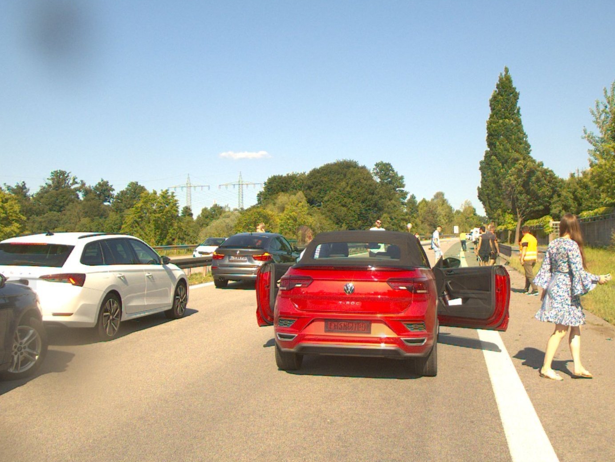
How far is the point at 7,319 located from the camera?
7.03 metres

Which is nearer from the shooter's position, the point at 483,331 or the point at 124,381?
the point at 124,381

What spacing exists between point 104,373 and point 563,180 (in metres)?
49.5

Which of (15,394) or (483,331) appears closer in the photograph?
(15,394)

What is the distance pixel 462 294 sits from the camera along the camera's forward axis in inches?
370

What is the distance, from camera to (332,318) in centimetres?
734

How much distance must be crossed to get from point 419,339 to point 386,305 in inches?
18.0

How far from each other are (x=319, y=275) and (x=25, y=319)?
3.07 m

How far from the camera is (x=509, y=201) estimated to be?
173 feet

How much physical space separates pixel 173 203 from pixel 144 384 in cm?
7003

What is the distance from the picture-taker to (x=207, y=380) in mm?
7477

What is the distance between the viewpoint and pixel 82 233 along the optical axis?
10188 millimetres

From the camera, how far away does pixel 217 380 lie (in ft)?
24.3

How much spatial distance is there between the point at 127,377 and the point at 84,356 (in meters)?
1.48

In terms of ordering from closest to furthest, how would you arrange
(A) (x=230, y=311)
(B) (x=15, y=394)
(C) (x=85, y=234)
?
(B) (x=15, y=394) → (C) (x=85, y=234) → (A) (x=230, y=311)

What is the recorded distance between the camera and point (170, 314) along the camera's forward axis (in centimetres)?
1253

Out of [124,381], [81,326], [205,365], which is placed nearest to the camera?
[124,381]

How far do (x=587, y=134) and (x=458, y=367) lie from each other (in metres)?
37.4

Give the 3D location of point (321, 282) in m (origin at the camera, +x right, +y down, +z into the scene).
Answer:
(0.14, 0.50, 7.40)

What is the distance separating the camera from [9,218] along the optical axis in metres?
46.7

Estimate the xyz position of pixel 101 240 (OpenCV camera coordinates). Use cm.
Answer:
(-298, 13, 1046)

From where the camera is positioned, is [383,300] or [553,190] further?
[553,190]

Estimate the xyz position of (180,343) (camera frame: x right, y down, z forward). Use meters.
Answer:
(-1.76, 1.49, 10.02)
